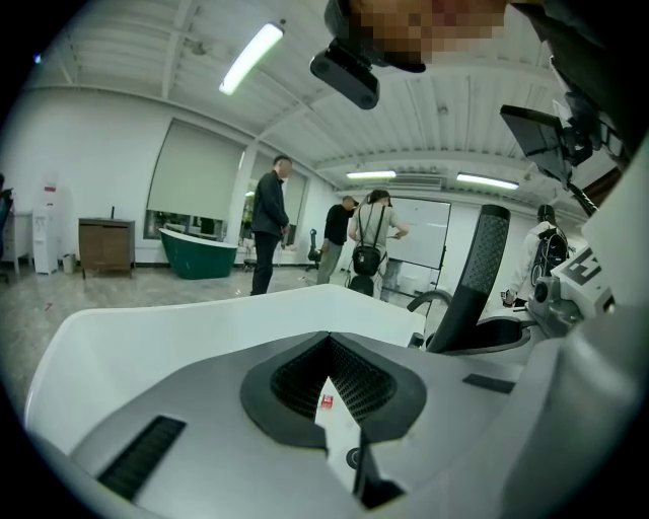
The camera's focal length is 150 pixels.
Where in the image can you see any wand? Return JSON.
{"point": null}

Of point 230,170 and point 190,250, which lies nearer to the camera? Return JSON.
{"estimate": "point 190,250"}

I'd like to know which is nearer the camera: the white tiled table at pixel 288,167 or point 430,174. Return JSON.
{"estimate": null}

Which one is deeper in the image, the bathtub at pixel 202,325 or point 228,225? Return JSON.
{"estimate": "point 228,225"}

